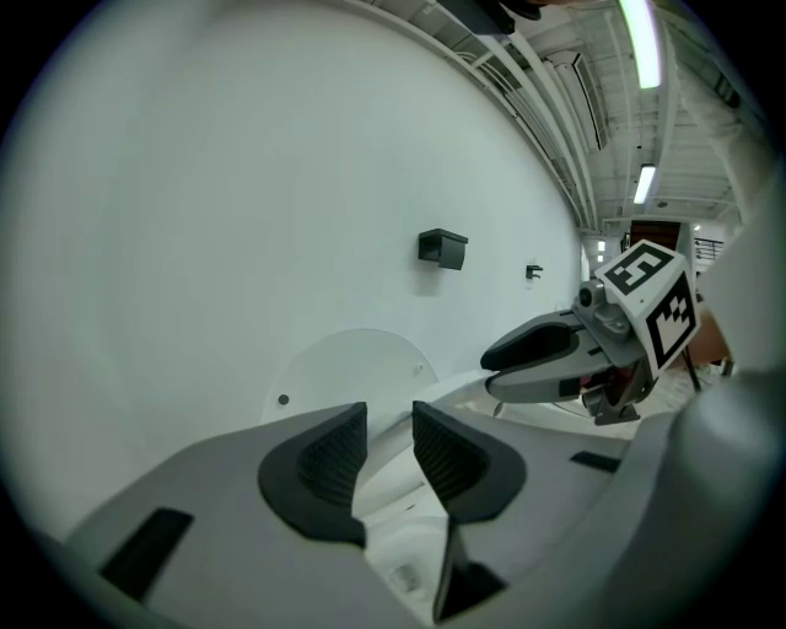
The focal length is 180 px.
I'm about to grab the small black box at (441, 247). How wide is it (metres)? 0.117 metres or so.
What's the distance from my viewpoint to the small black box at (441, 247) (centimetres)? I'd say 60.3 centimetres.
